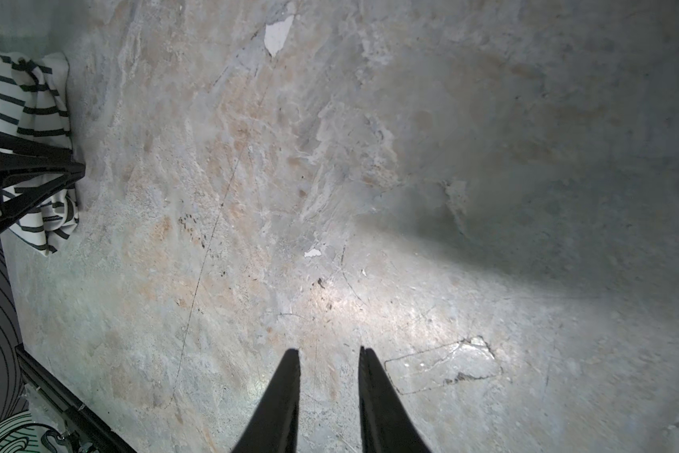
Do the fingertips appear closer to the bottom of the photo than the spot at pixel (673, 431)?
No

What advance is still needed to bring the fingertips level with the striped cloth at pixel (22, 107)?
Approximately 0.197 metres

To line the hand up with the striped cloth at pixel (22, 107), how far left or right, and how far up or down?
0.278 metres left / 0.057 metres up

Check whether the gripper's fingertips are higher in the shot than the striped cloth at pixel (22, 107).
No

